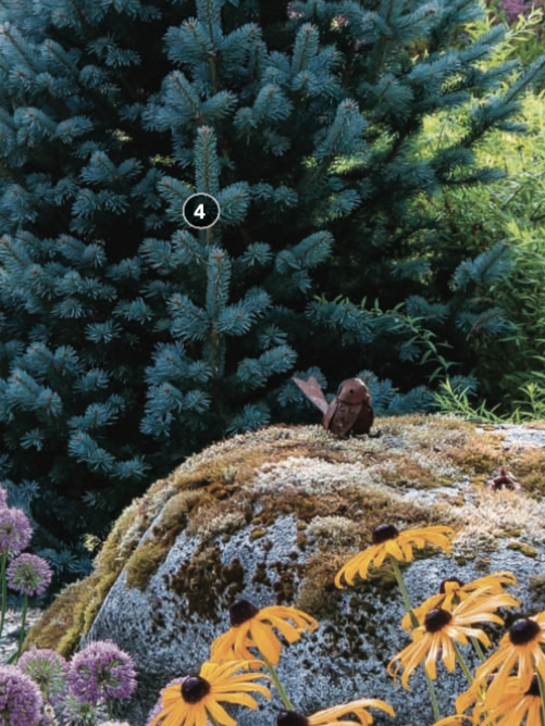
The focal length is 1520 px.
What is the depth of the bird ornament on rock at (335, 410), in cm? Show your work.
Opposite edges: (296, 386), (367, 386)
Real span: about 15.5 cm
Span in pixels = 367 - 296 = 71 px
Distance = focal length * real span / span in pixels = 1520 * 15.5 / 71 = 331.8 cm
